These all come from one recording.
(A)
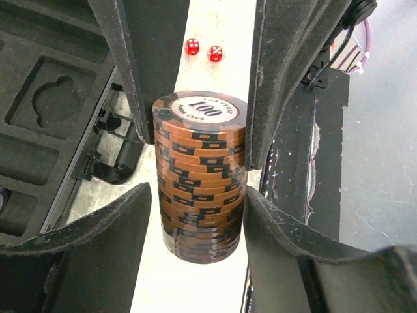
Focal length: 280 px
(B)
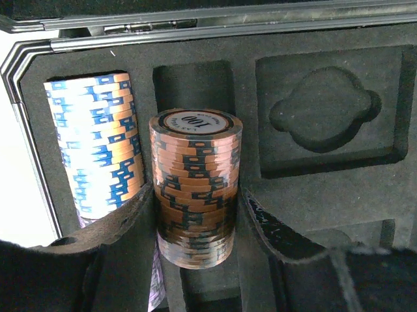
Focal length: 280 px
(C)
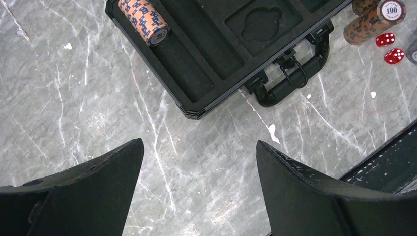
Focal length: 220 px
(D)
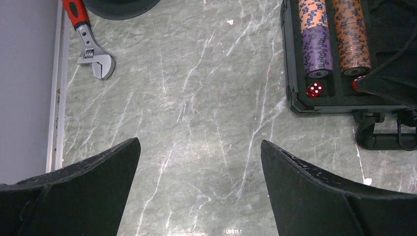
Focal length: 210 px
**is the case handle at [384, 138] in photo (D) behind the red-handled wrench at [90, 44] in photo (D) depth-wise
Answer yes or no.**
No

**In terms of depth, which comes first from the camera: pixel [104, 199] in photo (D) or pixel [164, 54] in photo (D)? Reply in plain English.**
Of pixel [104, 199] in photo (D) and pixel [164, 54] in photo (D), nearest the camera position is pixel [104, 199] in photo (D).

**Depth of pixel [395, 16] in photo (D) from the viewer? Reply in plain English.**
From where the picture was taken, pixel [395, 16] in photo (D) is about 34.0 centimeters away.

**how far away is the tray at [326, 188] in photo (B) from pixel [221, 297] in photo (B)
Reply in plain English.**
The tray at [326, 188] in photo (B) lies at a distance from pixel [221, 297] in photo (B) of about 11.3 centimeters.

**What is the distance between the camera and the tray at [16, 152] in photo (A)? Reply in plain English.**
From where the picture was taken, the tray at [16, 152] in photo (A) is about 30.2 centimeters away.

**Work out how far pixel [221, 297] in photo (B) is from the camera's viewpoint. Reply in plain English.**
The z-distance from the camera to pixel [221, 297] in photo (B) is 20.8 centimeters.

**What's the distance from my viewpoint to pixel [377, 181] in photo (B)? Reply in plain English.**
The picture puts pixel [377, 181] in photo (B) at a depth of 17.0 centimeters.

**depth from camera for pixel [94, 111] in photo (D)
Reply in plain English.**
Pixel [94, 111] in photo (D) sits 38.9 centimeters from the camera.

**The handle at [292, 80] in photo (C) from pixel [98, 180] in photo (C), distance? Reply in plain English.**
The distance from the handle at [292, 80] in photo (C) to pixel [98, 180] in photo (C) is 30.8 centimeters.

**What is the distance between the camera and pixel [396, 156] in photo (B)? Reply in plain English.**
From where the picture was taken, pixel [396, 156] in photo (B) is about 17.2 centimeters away.

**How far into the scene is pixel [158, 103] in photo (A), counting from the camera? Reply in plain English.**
Pixel [158, 103] in photo (A) has a depth from the camera of 11.0 centimeters.

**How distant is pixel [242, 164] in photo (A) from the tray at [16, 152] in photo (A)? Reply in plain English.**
The estimated distance from pixel [242, 164] in photo (A) to the tray at [16, 152] in photo (A) is 29.5 centimeters.

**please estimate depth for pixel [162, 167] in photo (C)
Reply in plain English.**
Seen from the camera, pixel [162, 167] in photo (C) lies at a depth of 34.4 centimeters.

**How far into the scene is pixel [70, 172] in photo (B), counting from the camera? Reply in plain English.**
By my estimate, pixel [70, 172] in photo (B) is 13.7 centimeters from the camera.

